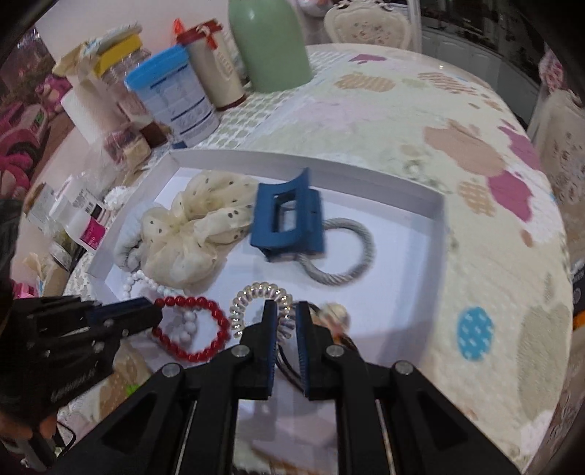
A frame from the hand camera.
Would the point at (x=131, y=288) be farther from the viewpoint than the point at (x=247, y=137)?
no

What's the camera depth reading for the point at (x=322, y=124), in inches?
10.2 inches.

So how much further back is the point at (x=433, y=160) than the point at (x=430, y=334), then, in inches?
It's 3.6 inches farther away.

